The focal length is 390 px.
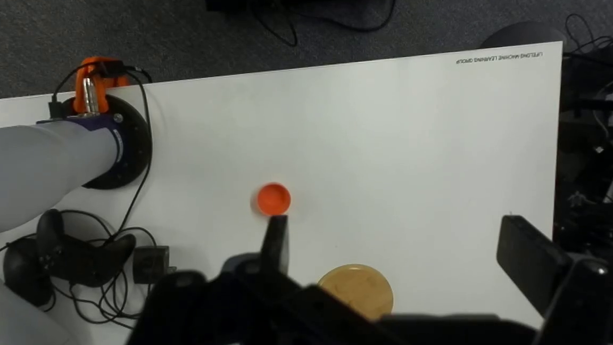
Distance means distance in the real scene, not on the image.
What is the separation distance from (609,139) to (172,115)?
110.5 centimetres

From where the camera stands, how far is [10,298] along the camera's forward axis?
1.304ft

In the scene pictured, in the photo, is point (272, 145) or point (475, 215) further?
point (475, 215)

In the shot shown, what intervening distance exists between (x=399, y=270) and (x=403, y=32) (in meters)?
0.939

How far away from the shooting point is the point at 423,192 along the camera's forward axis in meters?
0.724

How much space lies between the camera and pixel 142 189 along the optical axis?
0.699 metres

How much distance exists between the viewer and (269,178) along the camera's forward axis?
2.299ft

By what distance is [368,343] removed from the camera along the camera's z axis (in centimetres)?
7.8

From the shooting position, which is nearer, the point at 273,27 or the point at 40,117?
the point at 40,117

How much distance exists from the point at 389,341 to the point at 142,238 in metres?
0.721

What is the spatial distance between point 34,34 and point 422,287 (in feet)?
4.654

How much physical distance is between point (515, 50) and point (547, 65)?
68 millimetres

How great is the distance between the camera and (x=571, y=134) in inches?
44.77

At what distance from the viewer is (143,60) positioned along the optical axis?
4.414 feet

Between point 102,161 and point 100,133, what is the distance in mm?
43

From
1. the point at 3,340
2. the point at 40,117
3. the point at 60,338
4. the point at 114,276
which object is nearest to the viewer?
the point at 3,340

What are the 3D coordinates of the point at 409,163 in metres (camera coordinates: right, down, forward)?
(0.189, -0.016, 0.709)

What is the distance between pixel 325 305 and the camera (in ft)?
0.298

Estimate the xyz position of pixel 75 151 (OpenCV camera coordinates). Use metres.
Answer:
(-0.291, -0.026, 0.502)

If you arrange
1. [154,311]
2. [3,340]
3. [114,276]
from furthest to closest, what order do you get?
[114,276] > [3,340] > [154,311]

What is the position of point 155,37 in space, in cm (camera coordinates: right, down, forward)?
(-50.8, -45.5, 133.1)

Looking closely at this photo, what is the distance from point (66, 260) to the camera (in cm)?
67.4

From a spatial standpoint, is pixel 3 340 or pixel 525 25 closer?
pixel 3 340
